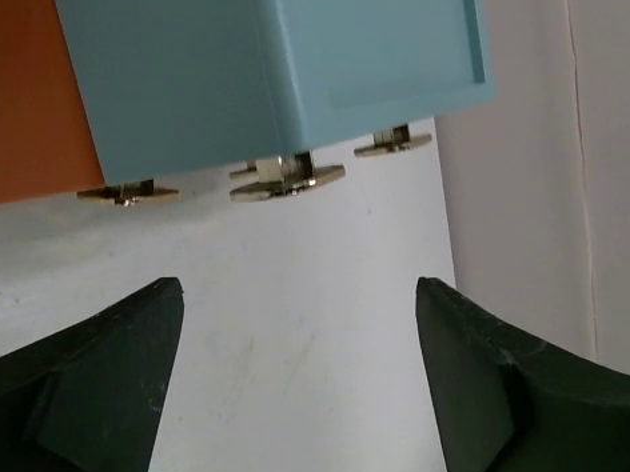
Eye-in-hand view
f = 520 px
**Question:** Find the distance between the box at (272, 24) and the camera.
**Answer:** The z-distance from the camera to the box at (272, 24) is 10.6 centimetres.

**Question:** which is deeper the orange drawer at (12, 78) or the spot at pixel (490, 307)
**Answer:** Of the orange drawer at (12, 78) and the spot at pixel (490, 307), the more distant from the viewpoint is the spot at pixel (490, 307).

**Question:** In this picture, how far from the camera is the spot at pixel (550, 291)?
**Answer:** The camera depth at the spot at pixel (550, 291) is 55.9 centimetres.

